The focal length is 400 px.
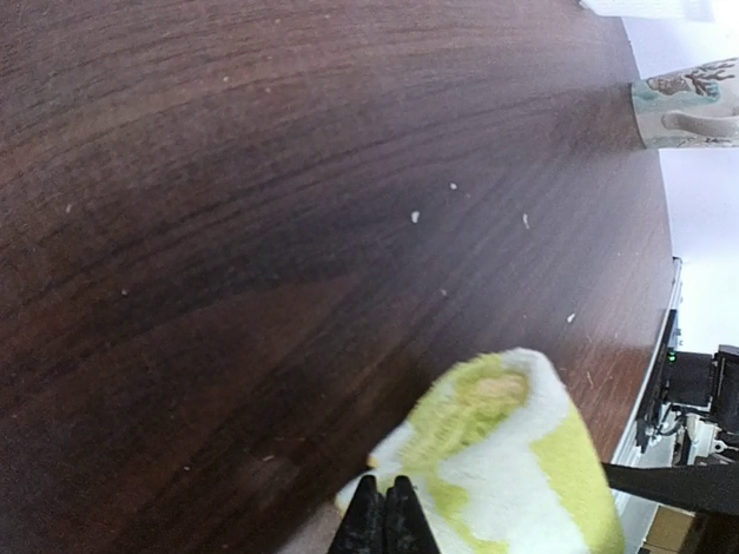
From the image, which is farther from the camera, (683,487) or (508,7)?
(508,7)

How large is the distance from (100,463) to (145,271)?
4.1 centimetres

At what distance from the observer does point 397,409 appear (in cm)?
11.2

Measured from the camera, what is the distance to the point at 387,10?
10.9 centimetres

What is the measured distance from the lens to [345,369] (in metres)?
0.101

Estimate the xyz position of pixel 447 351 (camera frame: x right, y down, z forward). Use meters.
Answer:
(0.025, 0.024, 0.126)

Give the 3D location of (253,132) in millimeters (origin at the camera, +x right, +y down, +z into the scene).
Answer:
(-26, -33, 84)

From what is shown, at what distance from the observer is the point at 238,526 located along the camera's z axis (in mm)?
80

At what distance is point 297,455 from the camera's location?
92 mm

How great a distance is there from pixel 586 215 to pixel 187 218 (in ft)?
0.683

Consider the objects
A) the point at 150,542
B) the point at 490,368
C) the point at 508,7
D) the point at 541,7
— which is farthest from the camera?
the point at 541,7

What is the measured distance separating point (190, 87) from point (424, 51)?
81mm

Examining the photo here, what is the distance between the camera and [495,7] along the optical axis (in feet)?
0.492

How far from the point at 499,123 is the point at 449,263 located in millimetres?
67

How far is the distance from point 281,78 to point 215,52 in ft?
0.058

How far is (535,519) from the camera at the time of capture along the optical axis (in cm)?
8.6

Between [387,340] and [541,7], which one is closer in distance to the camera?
[387,340]

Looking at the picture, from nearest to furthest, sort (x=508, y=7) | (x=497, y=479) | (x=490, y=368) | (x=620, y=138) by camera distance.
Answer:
(x=497, y=479), (x=490, y=368), (x=508, y=7), (x=620, y=138)

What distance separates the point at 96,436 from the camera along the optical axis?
0.204 feet

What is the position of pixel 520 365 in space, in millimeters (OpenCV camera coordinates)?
(43, 25, 106)

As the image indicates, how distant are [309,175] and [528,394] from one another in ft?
0.263

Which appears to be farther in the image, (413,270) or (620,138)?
(620,138)

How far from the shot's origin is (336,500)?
0.099 meters
